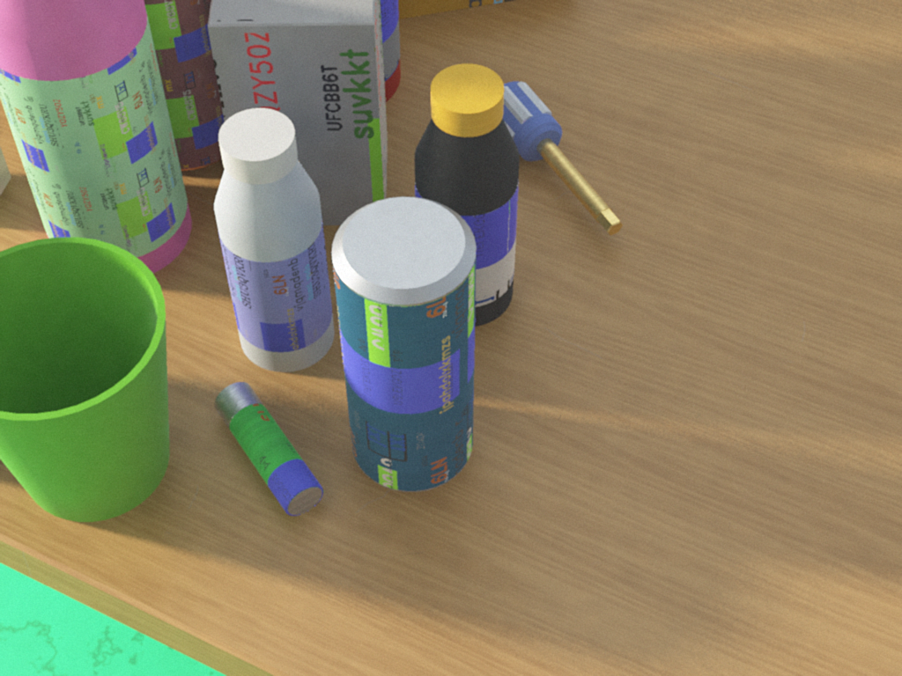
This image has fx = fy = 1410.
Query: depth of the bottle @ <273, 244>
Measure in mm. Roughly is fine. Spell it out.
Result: Five hundred seventy-five millimetres.
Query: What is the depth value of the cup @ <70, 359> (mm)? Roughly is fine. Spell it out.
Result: Six hundred nine millimetres.
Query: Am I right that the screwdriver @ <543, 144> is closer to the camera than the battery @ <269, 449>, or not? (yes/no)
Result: No.
